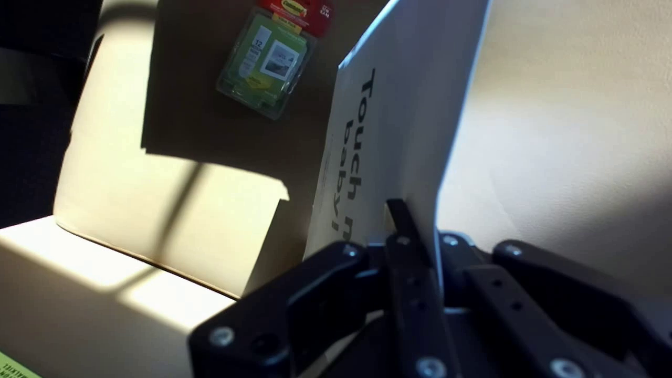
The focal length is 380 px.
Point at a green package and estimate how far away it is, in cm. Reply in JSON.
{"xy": [262, 67], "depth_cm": 53.1}
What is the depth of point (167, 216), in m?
0.599
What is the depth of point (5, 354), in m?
0.402
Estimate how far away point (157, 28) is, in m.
0.546
